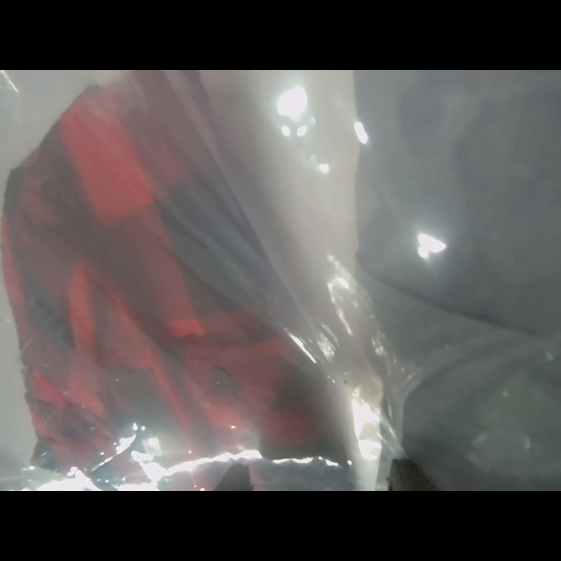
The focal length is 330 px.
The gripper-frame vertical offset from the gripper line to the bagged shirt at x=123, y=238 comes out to 4.5 cm up.
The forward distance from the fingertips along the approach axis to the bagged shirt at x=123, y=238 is 5.3 cm.
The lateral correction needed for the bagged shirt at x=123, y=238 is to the left.
